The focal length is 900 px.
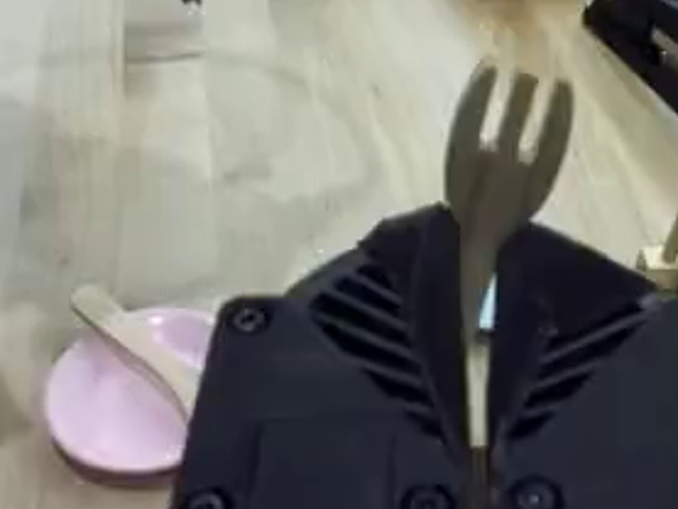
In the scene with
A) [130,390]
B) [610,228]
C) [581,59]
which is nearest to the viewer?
[130,390]

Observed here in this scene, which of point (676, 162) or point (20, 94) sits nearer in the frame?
point (676, 162)

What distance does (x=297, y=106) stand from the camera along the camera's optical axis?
54.5 cm

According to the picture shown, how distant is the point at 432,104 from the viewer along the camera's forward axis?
55.1 centimetres

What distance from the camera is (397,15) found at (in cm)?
63.3

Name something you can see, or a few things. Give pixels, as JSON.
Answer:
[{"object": "small pale wooden fork", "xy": [488, 221]}]

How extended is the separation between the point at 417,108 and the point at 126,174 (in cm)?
17.4

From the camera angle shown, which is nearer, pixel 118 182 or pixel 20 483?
pixel 20 483

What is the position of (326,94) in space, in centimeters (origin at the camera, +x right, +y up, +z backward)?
(-0.7, 10.0, -55.7)

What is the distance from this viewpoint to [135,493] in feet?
1.162

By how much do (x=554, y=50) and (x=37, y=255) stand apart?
13.78 inches

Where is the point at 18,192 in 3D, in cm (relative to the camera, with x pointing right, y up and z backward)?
(-16.0, 3.2, -48.0)

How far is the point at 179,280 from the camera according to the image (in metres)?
0.436

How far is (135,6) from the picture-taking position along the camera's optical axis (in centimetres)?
62.8

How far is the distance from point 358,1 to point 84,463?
0.407 m

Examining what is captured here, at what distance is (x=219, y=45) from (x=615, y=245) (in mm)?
292

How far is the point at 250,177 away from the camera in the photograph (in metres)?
0.494

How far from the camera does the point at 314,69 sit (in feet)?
1.889
